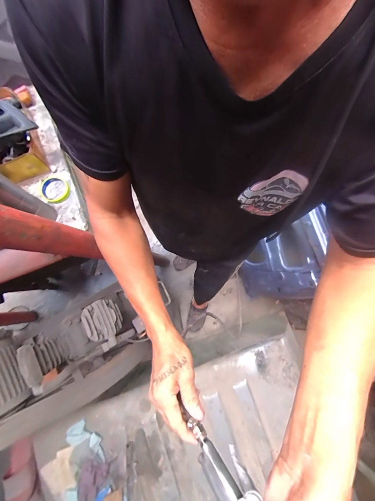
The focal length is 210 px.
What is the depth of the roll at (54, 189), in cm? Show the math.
Opposite edges: (40, 190), (71, 190)
Real size ≈ 10.0 cm
Apparent size = 71 - 40 = 31 px
Distance from the camera = focal length · real size / apparent size = 210 · 10.0 / 31 = 67.7 cm
